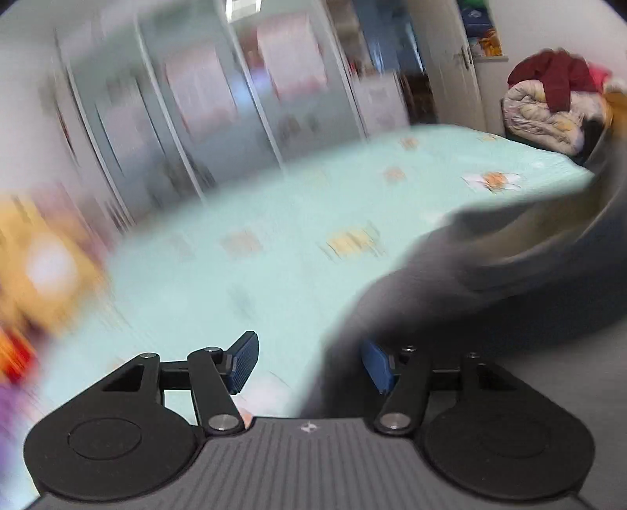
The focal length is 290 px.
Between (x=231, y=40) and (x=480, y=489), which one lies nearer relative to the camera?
(x=480, y=489)

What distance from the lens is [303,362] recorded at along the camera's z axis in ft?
1.347

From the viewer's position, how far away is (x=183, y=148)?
1.935 metres

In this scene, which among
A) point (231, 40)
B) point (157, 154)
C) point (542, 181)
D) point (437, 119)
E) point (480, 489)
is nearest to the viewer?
point (480, 489)

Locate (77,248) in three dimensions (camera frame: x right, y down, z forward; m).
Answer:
(-0.980, -0.072, 0.933)

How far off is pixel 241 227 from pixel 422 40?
2.886 metres

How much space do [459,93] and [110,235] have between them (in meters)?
3.122

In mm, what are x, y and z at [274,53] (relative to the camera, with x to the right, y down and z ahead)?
(-257, -1513, 1682)

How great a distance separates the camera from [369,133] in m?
2.076

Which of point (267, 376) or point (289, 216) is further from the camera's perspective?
point (289, 216)

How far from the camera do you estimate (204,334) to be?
1.745ft

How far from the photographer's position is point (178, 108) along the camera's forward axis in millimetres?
1776

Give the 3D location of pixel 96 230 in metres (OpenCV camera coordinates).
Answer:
(-1.492, -0.245, 1.619)

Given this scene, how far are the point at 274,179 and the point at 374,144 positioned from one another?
0.513m

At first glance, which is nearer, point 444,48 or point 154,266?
point 154,266

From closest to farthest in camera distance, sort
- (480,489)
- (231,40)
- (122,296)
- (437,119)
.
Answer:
(480,489), (122,296), (231,40), (437,119)

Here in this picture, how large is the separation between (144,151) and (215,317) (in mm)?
1967

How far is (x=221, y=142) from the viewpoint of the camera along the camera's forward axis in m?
1.965

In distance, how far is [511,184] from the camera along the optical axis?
2.069 ft

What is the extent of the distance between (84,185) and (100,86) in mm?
823

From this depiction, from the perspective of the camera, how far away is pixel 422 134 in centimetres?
124.8

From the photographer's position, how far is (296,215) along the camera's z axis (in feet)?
2.821

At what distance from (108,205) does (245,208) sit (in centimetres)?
157.8
